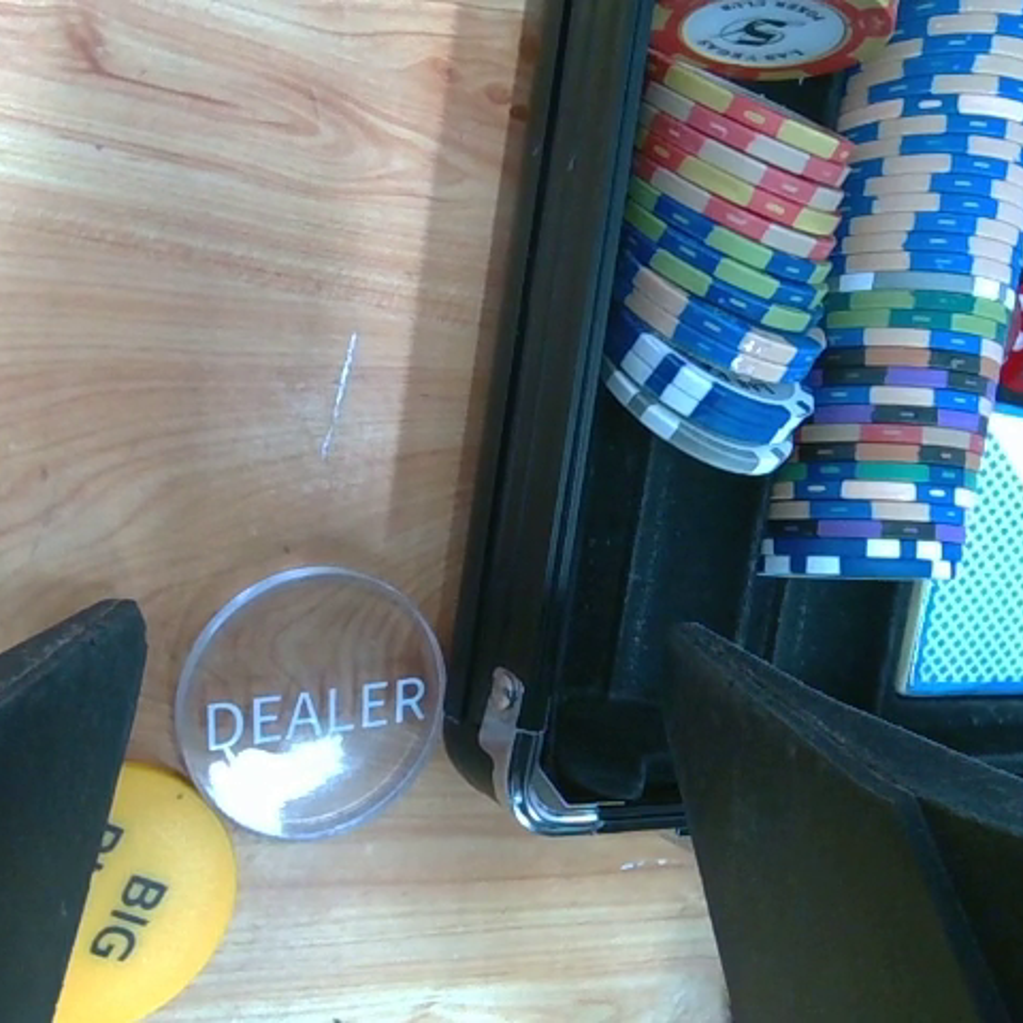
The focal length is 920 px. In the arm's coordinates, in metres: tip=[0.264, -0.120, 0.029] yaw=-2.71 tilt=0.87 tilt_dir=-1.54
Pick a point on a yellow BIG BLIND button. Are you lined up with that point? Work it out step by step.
Yellow BIG BLIND button: pixel (163, 883)
Spot straight below the gripper: (352, 611)
Gap right in the image: about -0.034 m
Gap up in the image: about -0.046 m
Image right, in the arm's axes = (cos(yaw), sin(yaw)) = (cos(-2.71), sin(-2.71)) = (-0.908, -0.418)
Image up, in the arm's axes = (-sin(yaw), cos(yaw)) = (0.418, -0.908)
Move = gap right * image right + gap up * image up = -0.034 * (-0.908, -0.418) + (-0.046) * (0.418, -0.908) = (0.012, 0.056) m
Target = tip + move = (0.264, -0.120) + (0.012, 0.056) = (0.276, -0.064) m
Length of the move = sqrt(0.012^2 + 0.056^2) = 0.057 m
Lined up (within 0.02 m)? 0.057 >= 0.02, so no
